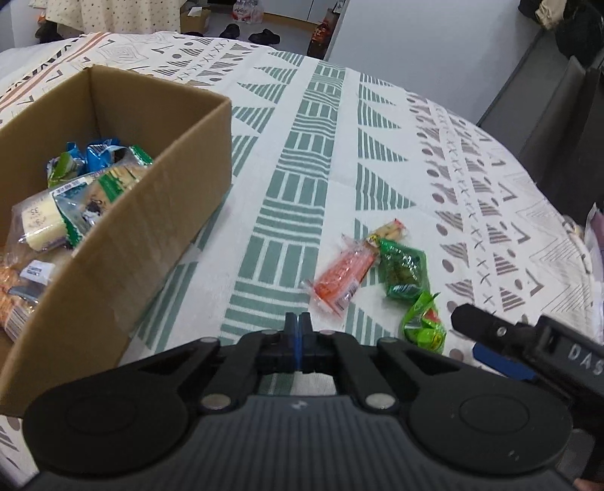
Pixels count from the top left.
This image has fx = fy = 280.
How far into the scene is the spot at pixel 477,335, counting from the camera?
Around 116 mm.

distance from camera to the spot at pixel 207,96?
Around 148 mm.

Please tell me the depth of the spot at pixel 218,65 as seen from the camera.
Around 384 mm.

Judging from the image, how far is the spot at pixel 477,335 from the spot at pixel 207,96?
Around 203 mm.

